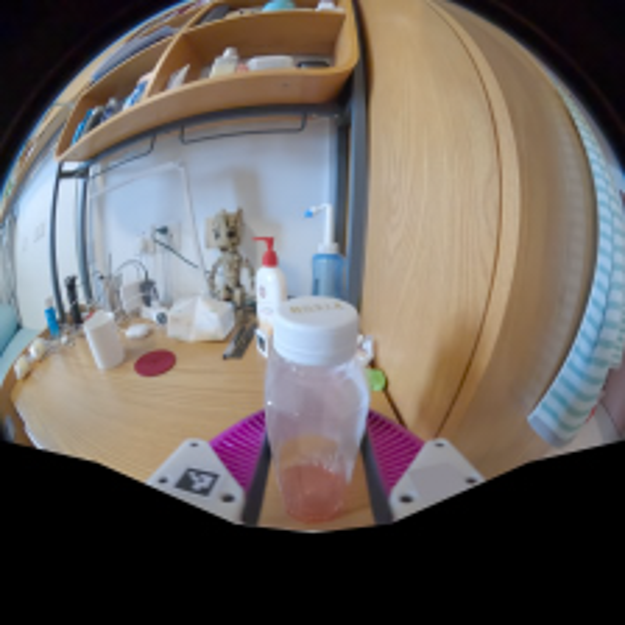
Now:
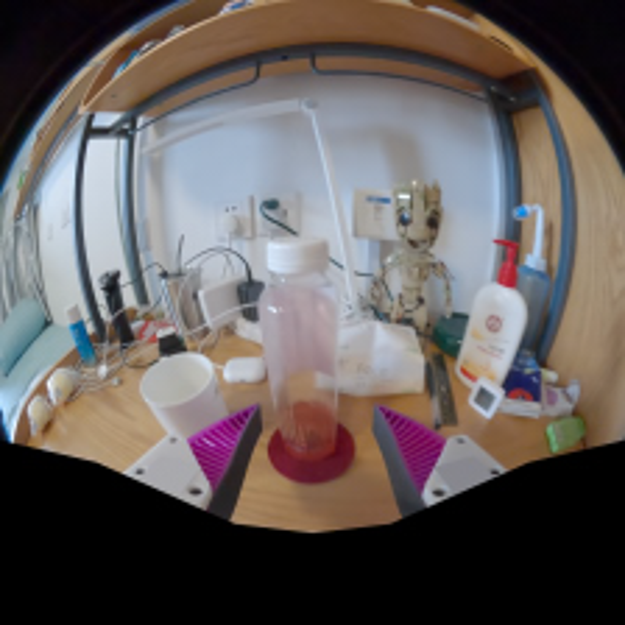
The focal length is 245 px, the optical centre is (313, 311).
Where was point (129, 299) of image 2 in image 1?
[81, 295]
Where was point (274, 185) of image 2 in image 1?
[166, 217]
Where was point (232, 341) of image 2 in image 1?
[138, 320]
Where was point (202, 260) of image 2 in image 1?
[123, 268]
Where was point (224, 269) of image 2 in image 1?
[138, 274]
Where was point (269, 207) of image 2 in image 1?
[161, 232]
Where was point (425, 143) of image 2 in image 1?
[263, 174]
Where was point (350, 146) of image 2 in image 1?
[210, 186]
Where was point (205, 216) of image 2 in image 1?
[127, 239]
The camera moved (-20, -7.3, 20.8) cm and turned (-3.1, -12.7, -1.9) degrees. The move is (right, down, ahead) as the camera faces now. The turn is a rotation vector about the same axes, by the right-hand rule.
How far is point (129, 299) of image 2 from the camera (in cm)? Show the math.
Match in image 1: (81, 295)
Lens distortion: too large to triangulate
Depth by eye ≈ 51.5 cm
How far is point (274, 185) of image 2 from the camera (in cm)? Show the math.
Match in image 1: (166, 217)
Lens distortion: too large to triangulate
Depth by eye ≈ 40.4 cm
